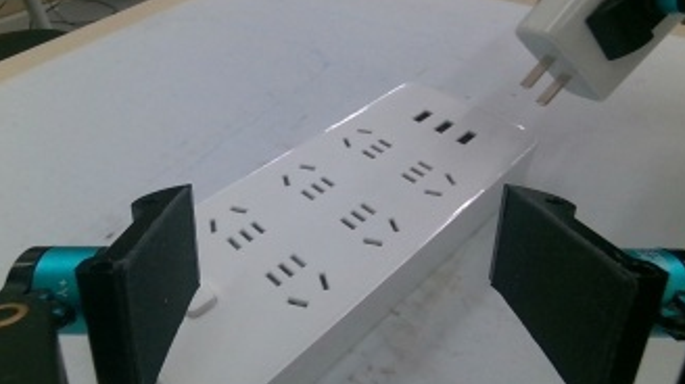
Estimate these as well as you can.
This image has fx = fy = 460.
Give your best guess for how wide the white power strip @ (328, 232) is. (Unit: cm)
approx. 8.8 cm

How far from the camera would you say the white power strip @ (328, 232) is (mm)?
approx. 192 mm

